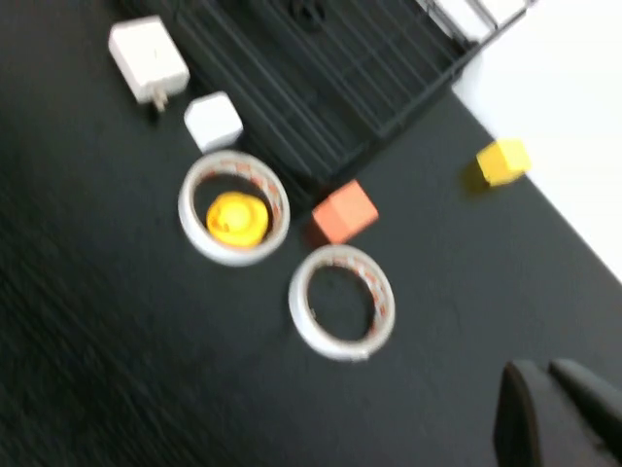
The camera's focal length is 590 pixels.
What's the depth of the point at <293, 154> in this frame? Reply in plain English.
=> The point at <293, 154> appears at a camera distance of 52.3 centimeters.
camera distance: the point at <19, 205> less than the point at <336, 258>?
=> Yep
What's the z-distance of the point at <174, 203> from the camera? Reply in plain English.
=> The depth of the point at <174, 203> is 48.6 centimeters.
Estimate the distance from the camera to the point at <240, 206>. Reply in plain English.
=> The point at <240, 206> sits 47.4 centimeters from the camera.
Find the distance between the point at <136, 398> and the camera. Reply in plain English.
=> In camera coordinates, the point at <136, 398> has a depth of 42.3 centimeters.
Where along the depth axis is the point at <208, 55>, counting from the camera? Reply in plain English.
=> From where the picture was taken, the point at <208, 55> is about 51.9 centimeters away.
